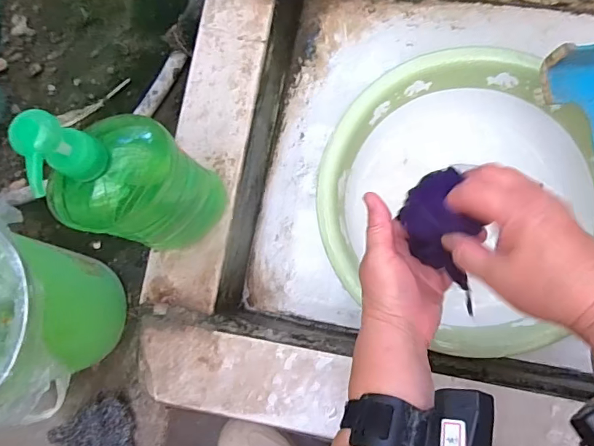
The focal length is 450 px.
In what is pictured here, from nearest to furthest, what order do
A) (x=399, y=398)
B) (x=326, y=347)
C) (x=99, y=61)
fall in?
1. (x=399, y=398)
2. (x=326, y=347)
3. (x=99, y=61)

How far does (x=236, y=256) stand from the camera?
61.5 centimetres

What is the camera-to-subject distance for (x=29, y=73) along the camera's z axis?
0.757 meters

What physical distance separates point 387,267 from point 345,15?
0.503 meters

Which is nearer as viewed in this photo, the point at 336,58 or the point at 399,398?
the point at 399,398

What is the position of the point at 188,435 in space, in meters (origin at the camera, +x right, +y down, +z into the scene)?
(-0.146, 0.287, 0.609)

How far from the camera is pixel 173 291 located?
55.9 cm

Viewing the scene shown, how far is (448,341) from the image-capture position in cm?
50.5

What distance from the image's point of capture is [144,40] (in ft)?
2.367

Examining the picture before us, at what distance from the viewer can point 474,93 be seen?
615mm

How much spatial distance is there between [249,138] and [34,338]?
0.325m

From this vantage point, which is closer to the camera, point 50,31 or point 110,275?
point 110,275

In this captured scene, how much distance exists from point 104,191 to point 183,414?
0.349m

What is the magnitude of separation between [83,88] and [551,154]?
0.700 m

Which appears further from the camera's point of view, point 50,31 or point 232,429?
point 50,31

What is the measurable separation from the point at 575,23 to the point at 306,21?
1.294ft

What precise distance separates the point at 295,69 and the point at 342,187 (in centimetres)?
24.8

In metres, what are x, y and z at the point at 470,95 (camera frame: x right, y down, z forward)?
(0.239, -0.176, 0.616)

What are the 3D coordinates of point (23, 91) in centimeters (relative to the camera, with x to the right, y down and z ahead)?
(-43.9, -21.1, 77.2)

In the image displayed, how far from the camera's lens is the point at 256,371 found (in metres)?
0.523

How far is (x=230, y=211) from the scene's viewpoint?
0.567 metres

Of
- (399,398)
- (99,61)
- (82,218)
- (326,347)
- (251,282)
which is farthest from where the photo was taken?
(99,61)

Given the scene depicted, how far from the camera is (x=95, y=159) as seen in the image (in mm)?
362
